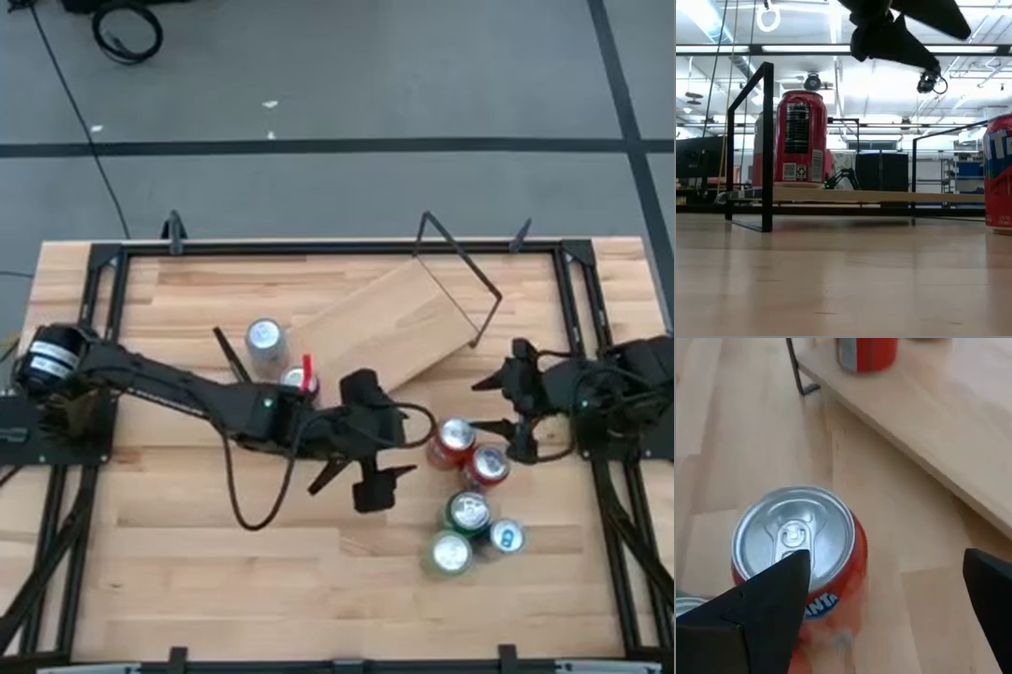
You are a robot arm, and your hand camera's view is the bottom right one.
the orange can @ (828,541) left or right of hand = left
the orange can @ (828,541) range from camera = 13.1 cm
